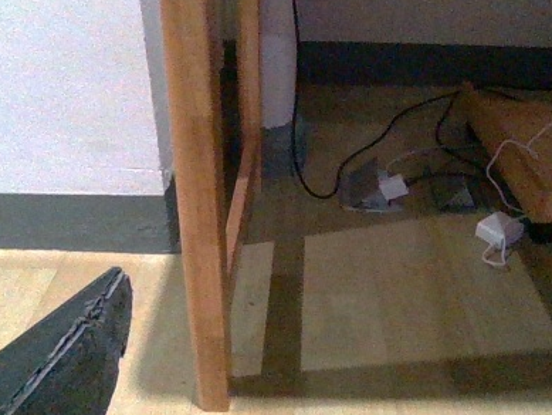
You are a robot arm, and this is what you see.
* **distance the counter leg at (192, 110) to the spot at pixel (139, 174) (metres):** 0.44
* **camera range to the counter leg at (192, 110) (metres):** 0.46
* **the spot at pixel (139, 174) distance to camera (metres):** 0.88
* **the spot at pixel (457, 118) observed depth (metres):** 1.27
* **estimated depth of the spot at pixel (307, 141) (metres):** 1.17
* **distance from camera to the spot at pixel (433, 279) (metres):** 0.86
* **farther from viewpoint the spot at pixel (532, 212) vs the spot at pixel (290, 371):** spot at pixel (532, 212)
